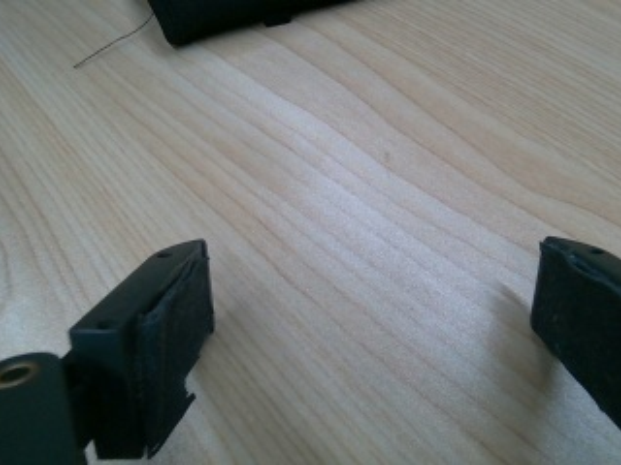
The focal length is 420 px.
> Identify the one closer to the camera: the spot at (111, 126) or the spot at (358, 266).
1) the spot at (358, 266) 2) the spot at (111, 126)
1
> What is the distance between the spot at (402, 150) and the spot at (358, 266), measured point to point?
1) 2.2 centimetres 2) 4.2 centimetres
2
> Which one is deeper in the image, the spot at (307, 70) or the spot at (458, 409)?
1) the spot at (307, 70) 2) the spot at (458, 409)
1
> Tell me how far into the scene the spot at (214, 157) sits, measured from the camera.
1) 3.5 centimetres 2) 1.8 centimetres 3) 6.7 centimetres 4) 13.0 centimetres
4
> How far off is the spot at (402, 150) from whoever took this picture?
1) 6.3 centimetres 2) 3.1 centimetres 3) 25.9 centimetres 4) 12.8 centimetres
4
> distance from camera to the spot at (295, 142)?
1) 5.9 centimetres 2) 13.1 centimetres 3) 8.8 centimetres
2
